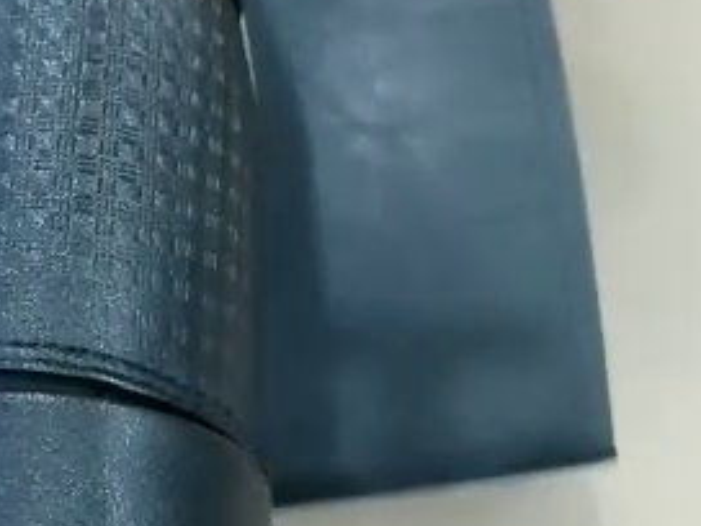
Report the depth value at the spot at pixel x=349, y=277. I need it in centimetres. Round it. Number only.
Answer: 28
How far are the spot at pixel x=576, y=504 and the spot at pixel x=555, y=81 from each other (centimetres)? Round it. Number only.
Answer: 16
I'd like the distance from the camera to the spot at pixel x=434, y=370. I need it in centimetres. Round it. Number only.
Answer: 28
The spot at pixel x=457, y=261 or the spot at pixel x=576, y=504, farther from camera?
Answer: spot at pixel x=576, y=504
